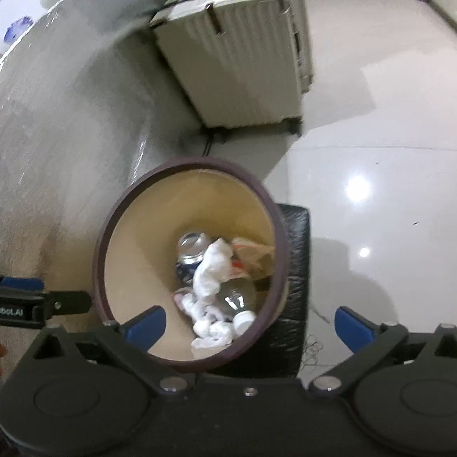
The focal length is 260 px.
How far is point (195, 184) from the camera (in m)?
0.336
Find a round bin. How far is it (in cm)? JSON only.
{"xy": [210, 195], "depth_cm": 35.7}
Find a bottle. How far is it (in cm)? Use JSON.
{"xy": [236, 298], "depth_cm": 36.3}
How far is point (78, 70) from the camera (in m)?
0.300
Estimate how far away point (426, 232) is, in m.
0.679
